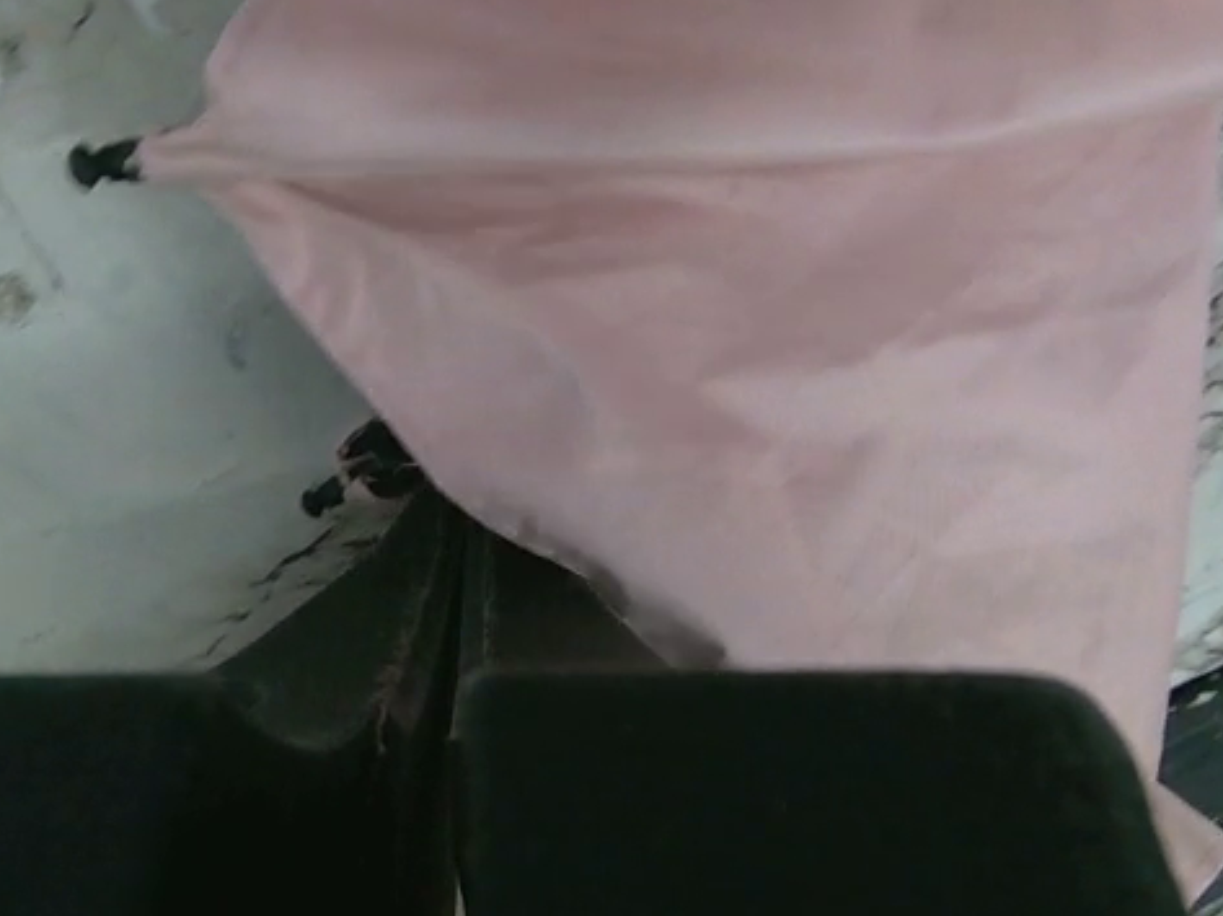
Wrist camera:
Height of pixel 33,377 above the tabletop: 0.0 cm
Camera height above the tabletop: 13.2 cm
